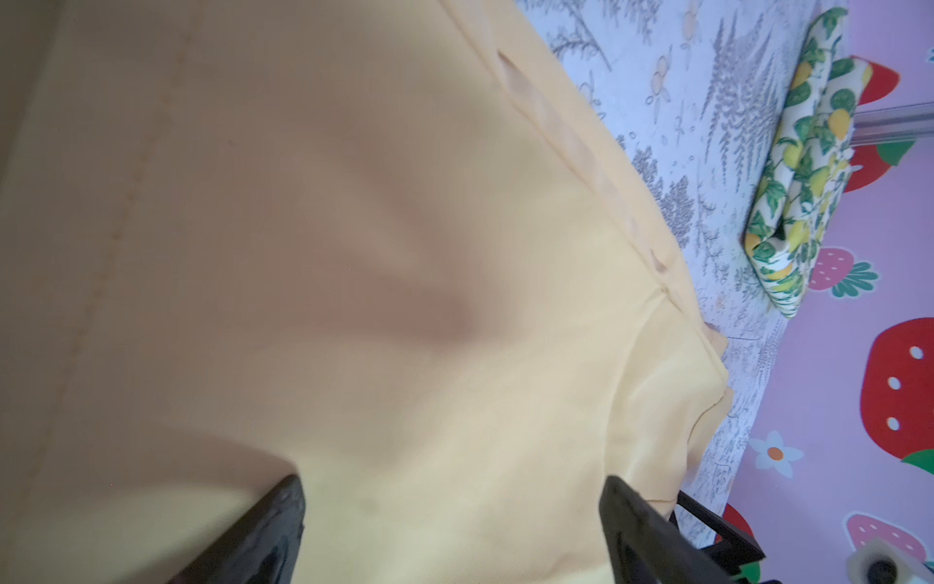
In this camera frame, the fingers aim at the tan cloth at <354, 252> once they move up.
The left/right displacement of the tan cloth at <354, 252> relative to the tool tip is 0.03 m left.
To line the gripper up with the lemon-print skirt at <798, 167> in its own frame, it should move 0.27 m right and 0.06 m up.
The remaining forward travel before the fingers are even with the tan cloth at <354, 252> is 0.02 m.
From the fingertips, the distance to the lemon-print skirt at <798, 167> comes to 0.35 m.
